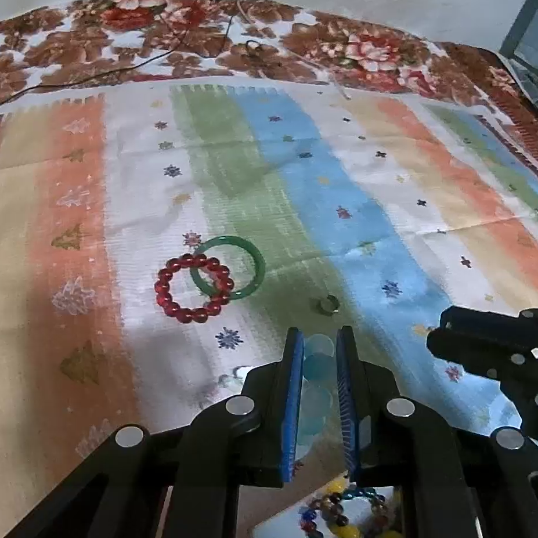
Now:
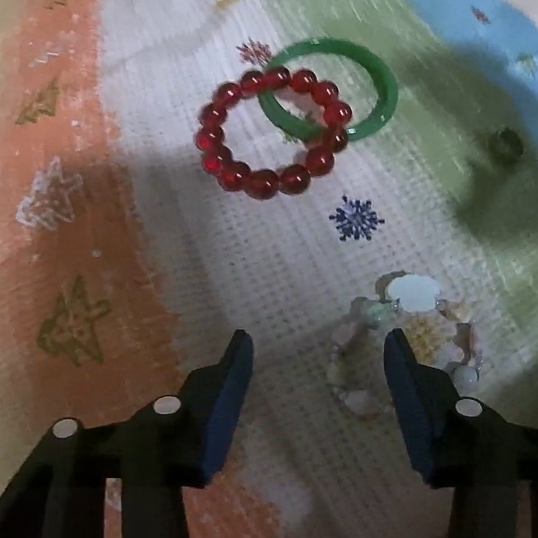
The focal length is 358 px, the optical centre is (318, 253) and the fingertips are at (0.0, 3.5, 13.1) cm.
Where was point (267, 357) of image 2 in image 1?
[176, 394]
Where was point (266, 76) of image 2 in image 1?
[194, 258]
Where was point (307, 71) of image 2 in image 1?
[216, 259]
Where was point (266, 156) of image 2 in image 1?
[189, 301]
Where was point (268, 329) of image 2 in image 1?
[178, 382]
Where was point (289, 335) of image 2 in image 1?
[188, 386]
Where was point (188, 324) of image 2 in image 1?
[141, 372]
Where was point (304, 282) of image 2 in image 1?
[198, 364]
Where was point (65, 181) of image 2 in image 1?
[84, 291]
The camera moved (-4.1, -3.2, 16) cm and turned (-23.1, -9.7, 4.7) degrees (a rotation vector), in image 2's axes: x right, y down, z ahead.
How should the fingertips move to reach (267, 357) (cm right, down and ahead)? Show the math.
Match in image 1: (176, 394)
Lens distortion: too large to triangulate
Estimated depth ≈ 13.0 cm
Right of the camera = (x - centre x) · depth / focal length = (267 - 318) · 13.0 / 358 = -1.9 cm
Down from the camera = (y - centre y) · depth / focal length = (357 - 253) · 13.0 / 358 = 3.8 cm
Offset = (right, down, depth) - fingertips = (-1.9, 3.8, 13.0) - (0.0, 3.5, 13.1) = (-1.9, 0.3, -0.1) cm
Between the fingers? yes
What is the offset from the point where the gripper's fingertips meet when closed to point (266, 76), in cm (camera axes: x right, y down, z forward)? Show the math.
Match in image 1: (194, 258)
Lens distortion: too large to triangulate
Estimated depth ≈ 16.4 cm
Right of the camera ≈ -2.7 cm
Down from the camera ≈ -9.0 cm
Offset = (right, down, depth) - fingertips = (-2.7, -9.0, 16.4) - (0.0, 3.5, 13.1) = (-2.7, -12.5, 3.3) cm
Between the fingers? no
